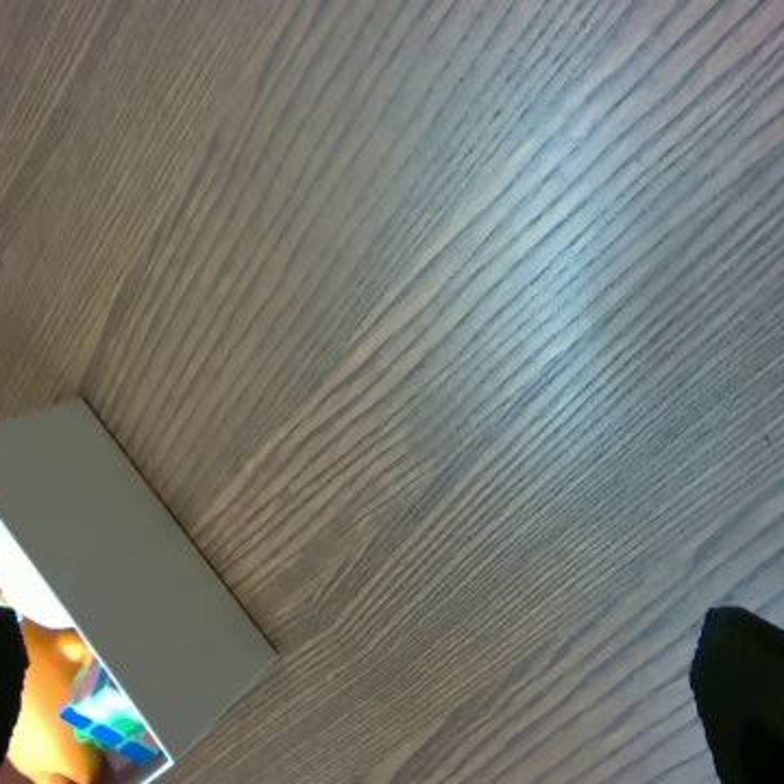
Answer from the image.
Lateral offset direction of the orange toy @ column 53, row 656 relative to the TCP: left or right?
Left.
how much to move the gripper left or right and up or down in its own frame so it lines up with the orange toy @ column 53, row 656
Left: 17.4 centimetres, then down: 24.0 centimetres.
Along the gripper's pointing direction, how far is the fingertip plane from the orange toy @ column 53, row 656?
23.5 centimetres.
